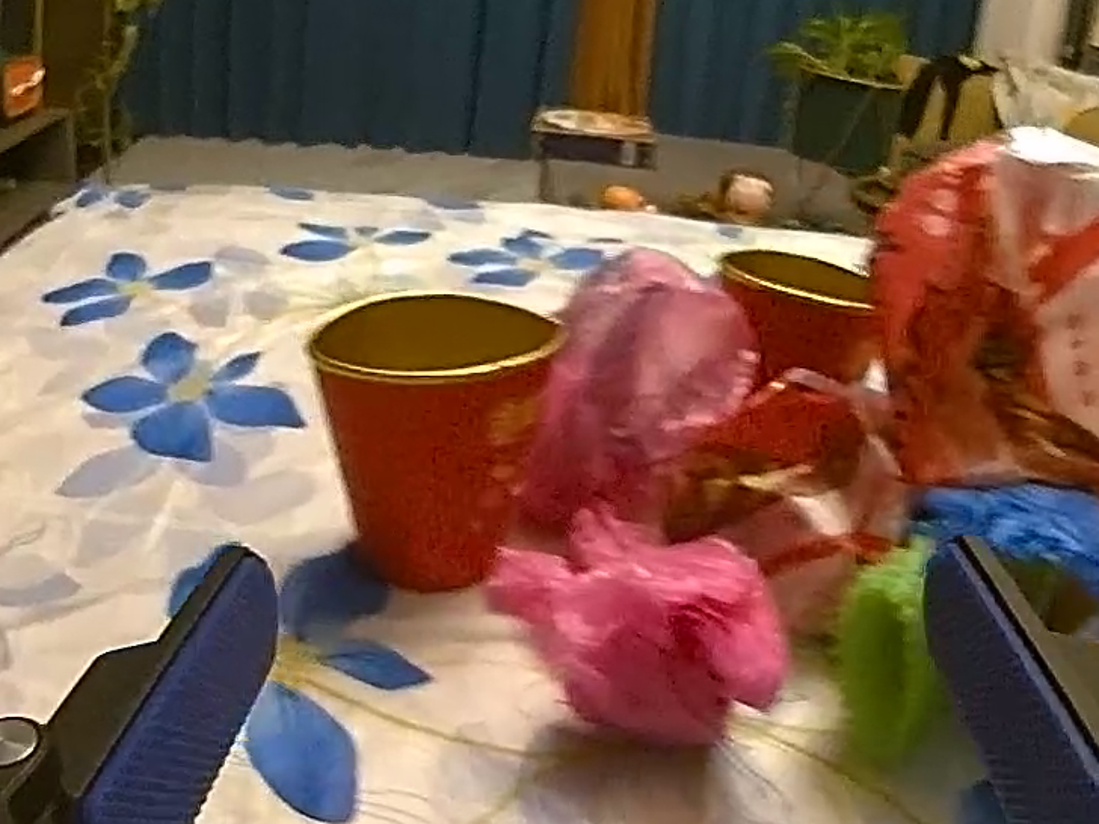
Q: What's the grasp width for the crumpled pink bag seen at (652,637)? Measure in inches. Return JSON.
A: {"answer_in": 2.4}
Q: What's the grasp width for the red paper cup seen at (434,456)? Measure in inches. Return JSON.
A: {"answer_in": 2.5}
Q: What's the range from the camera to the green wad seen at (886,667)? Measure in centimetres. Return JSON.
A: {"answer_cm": 22.6}
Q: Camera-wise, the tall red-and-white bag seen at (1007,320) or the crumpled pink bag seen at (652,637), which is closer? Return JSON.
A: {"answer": "crumpled pink bag"}
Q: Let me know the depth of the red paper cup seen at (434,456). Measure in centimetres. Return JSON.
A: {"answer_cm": 26.5}
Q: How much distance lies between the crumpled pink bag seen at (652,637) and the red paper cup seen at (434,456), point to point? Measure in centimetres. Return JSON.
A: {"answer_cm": 8.6}
